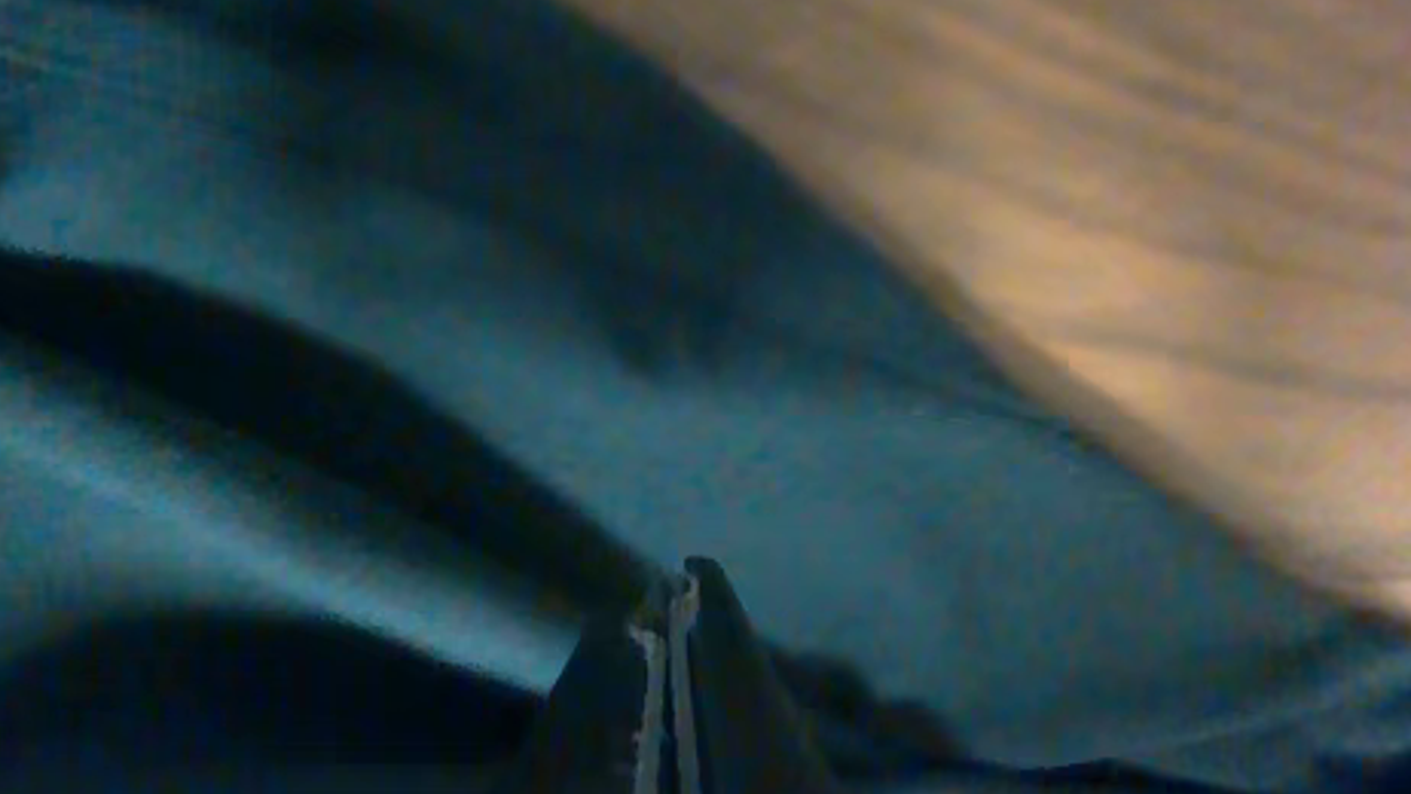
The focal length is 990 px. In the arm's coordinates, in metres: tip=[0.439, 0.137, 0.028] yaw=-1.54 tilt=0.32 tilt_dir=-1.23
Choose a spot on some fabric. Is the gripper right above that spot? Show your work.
Fabric: at (282, 322)
Going straight down, the gripper lands at: (573, 434)
Error right in the image: about -0.035 m
Error up in the image: about 0.019 m
Image right, in the arm's axes = (cos(yaw), sin(yaw)) = (cos(-1.54), sin(-1.54)) = (0.031, -1.000)
Image up, in the arm's axes = (-sin(yaw), cos(yaw)) = (1.000, 0.031)
Move = error right * image right + error up * image up = -0.035 * (0.031, -1.000) + 0.019 * (1.000, 0.031) = (0.018, 0.036) m
New position = tip + move = (0.439, 0.137) + (0.018, 0.036) = (0.457, 0.173) m
Distance to move = sqrt(0.018^2 + 0.036^2) = 0.040 m
Lined up (within 0.02 m)? 0.040 >= 0.02, so no
